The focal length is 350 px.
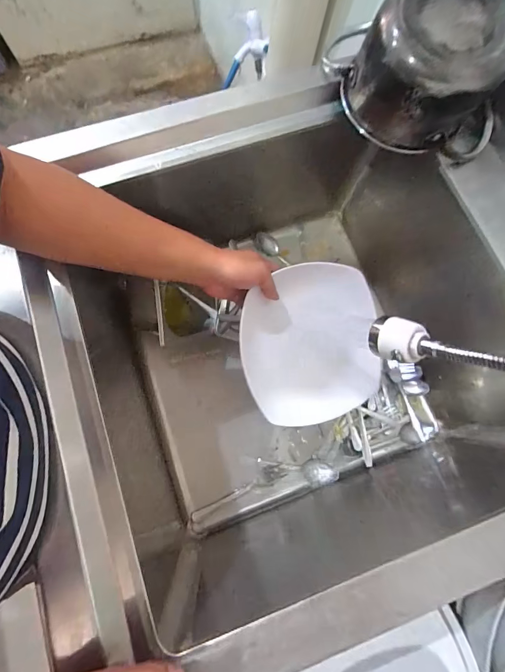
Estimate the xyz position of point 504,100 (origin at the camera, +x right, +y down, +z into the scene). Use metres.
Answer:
(0.331, -0.314, 0.456)

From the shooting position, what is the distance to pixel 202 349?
2.191ft

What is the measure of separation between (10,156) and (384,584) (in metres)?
0.54

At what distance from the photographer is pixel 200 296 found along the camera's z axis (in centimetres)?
64.7

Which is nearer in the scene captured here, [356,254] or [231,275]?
[231,275]

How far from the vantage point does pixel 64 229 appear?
340 millimetres

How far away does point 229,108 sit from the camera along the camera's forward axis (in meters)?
0.43

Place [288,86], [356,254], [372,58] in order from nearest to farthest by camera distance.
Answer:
[372,58] → [288,86] → [356,254]

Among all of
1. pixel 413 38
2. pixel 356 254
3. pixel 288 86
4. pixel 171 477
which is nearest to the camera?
pixel 413 38

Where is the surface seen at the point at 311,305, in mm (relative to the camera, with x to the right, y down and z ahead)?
(88, -50, 540)

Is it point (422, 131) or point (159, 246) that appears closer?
point (159, 246)

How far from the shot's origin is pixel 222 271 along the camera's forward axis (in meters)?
0.43

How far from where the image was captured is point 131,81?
172.0 cm

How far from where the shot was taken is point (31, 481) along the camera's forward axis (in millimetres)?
301

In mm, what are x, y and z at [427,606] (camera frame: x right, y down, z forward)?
(162, 253, 367)

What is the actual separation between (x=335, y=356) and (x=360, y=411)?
0.613 feet

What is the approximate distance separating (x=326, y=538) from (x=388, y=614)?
0.28 meters

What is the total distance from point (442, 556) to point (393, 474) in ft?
0.92

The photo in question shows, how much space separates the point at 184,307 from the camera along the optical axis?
2.123ft

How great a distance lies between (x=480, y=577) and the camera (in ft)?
1.22

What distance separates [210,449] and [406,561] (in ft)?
1.21

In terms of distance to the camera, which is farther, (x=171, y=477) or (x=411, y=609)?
(x=171, y=477)

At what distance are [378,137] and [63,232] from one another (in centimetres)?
40.5
